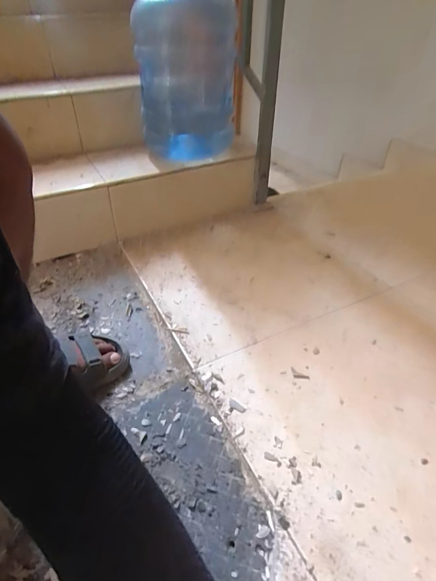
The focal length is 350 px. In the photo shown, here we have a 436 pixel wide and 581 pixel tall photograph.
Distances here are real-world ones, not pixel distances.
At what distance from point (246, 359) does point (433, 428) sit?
0.308 metres

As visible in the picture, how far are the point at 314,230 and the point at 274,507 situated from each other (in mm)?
821

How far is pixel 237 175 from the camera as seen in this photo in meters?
1.107

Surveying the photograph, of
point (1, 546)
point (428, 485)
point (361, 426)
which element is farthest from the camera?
point (361, 426)

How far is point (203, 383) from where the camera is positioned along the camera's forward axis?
2.073 ft

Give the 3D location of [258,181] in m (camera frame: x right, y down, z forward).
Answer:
(0.125, -0.345, 1.105)

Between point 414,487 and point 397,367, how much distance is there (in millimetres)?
215

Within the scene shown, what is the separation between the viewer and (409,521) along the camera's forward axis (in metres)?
0.478

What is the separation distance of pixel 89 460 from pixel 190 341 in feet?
1.492

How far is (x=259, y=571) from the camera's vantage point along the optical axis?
437 mm

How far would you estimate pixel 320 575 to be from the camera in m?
0.430

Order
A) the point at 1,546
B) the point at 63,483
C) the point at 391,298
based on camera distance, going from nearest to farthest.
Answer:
1. the point at 63,483
2. the point at 1,546
3. the point at 391,298

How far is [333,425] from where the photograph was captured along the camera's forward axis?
580 mm

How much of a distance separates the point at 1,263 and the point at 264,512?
0.454 metres

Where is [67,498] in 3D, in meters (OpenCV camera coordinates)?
(-0.107, 0.147, 0.248)

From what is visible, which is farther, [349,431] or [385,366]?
[385,366]

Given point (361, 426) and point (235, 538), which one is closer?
point (235, 538)

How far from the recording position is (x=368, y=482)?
51.2cm

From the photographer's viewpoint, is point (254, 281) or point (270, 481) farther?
point (254, 281)

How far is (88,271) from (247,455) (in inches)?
23.78

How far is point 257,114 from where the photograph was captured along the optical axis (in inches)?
40.65

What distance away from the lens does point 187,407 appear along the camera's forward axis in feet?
1.978

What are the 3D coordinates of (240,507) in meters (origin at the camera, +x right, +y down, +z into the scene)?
(0.029, 0.293, 0.490)
